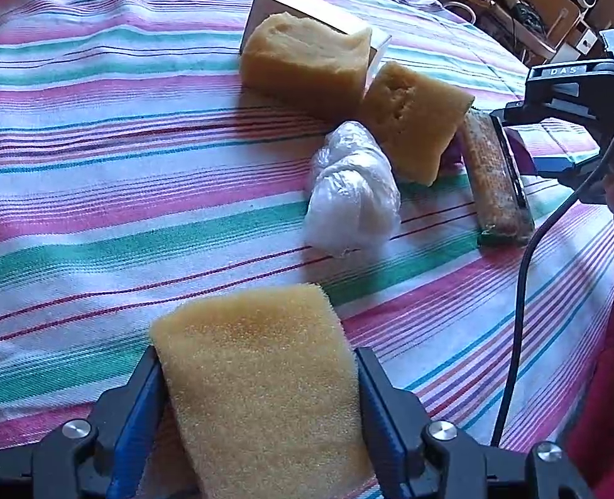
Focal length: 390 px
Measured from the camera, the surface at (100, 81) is 19.2 cm away.
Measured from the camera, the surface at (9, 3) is 20.7 cm away.
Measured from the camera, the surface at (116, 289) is 13.1 cm away.
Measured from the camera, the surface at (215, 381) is 10.1 cm away.
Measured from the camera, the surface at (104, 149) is 16.7 cm away.
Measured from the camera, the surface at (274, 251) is 17.0 cm away.
